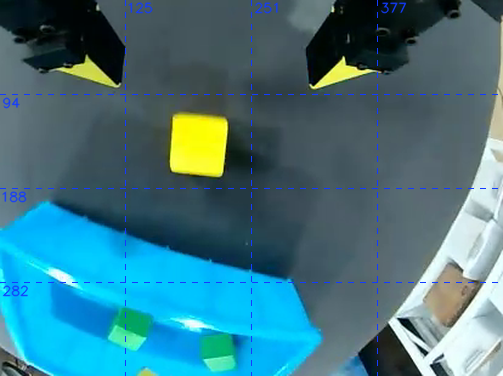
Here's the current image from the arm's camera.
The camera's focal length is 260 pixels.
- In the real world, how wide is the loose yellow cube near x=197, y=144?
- 3.0 cm.
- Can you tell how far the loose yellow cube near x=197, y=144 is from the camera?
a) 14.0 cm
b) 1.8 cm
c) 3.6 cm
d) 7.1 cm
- a
